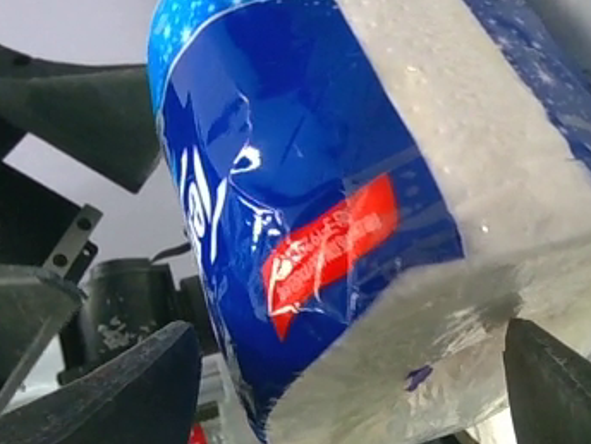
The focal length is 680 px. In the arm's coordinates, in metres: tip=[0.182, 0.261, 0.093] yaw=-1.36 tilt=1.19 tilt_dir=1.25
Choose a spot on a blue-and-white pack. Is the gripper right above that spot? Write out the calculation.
Blue-and-white pack: pixel (404, 179)
Spot straight below the gripper: (349, 333)
Gap right in the picture ≈ 0.019 m
Gap up in the picture ≈ 0.040 m
Picture right, in the arm's axes = (cos(yaw), sin(yaw)) = (cos(-1.36), sin(-1.36)) = (0.209, -0.978)
Picture up, in the arm's axes = (-sin(yaw), cos(yaw)) = (0.978, 0.209)
Move = gap right × picture right + gap up × picture up = 0.019 × (0.209, -0.978) + 0.040 × (0.978, 0.209) = (0.043, -0.010) m
New position = tip + move = (0.182, 0.261) + (0.043, -0.010) = (0.225, 0.251) m
Length of the move = √(0.043² + (-0.010)²) = 0.044 m
Lined up (within 0.02 m)? 0.044 ≥ 0.02, so no
